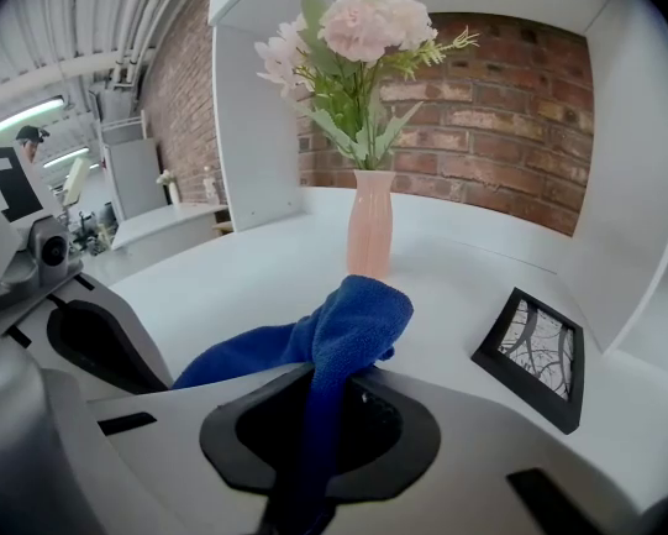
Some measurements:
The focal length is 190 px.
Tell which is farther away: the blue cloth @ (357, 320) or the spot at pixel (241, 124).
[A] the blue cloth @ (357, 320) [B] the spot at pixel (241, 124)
B
